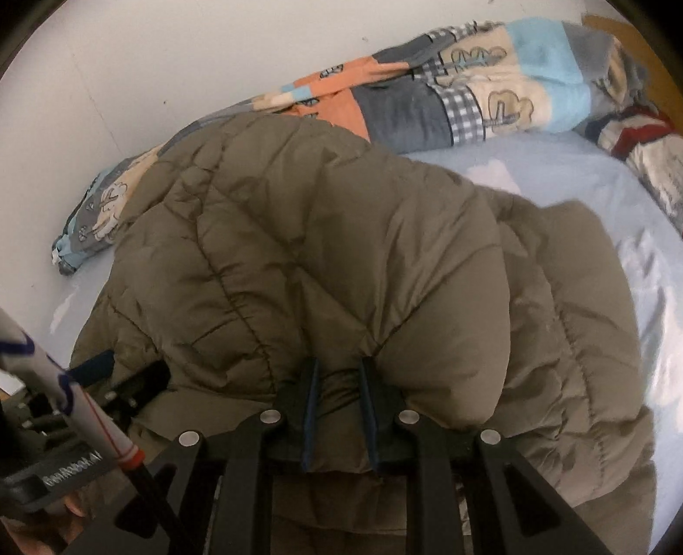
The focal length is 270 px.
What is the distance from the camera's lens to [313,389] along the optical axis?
0.297 ft

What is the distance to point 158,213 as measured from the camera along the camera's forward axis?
0.134 metres

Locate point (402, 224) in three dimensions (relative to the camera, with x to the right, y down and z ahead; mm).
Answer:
(27, -24, 115)

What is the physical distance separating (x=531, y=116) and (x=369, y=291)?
414 mm

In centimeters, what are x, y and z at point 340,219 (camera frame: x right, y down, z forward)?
(-0.1, -2.7, 12.5)

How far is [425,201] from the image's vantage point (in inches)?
4.78

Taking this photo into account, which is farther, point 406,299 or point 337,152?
point 337,152

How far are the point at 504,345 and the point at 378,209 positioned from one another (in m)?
0.081

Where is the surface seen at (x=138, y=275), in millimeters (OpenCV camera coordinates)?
(-114, -3, 120)

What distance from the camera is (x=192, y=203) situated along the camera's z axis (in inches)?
5.43

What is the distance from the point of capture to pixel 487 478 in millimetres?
47

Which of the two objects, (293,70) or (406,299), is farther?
(293,70)

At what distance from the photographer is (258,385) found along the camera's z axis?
0.340 ft

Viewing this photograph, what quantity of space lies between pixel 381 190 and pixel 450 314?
0.226ft

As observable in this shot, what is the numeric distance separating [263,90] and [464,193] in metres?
0.869

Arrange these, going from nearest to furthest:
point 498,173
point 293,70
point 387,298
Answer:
point 387,298, point 498,173, point 293,70

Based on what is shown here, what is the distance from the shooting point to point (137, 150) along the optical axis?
0.806 m

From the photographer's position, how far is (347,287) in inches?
4.55

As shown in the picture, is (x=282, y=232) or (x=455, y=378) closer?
(x=455, y=378)

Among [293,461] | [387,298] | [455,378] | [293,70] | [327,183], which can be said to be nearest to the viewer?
[293,461]

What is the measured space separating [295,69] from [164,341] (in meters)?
0.870

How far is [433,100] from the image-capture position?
11.87 inches

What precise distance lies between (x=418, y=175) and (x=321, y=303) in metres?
0.087
